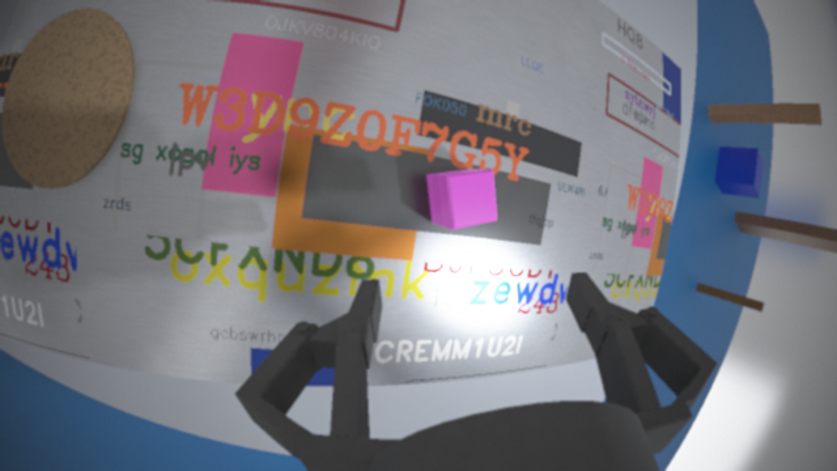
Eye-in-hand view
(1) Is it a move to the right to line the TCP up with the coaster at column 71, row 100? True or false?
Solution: False.
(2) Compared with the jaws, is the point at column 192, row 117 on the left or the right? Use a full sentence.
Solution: The point at column 192, row 117 is positioned to the gripper's left.
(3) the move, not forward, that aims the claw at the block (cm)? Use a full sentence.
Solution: The sideways and vertical offset from the gripper's axis to the block is 0.2 centimetres left and 1.4 centimetres up.
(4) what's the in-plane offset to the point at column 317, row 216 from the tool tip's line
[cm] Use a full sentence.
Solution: In the plane perpendicular to the gripper's axis, the tool must move to align with the point at column 317, row 216 by 7.7 centimetres left and 0.5 centimetres up.
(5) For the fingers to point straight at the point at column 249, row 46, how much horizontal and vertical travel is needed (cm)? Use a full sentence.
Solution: Pointing the fingers straight at the point at column 249, row 46 calls for a shift of 11.2 centimetres left and 9.6 centimetres up.
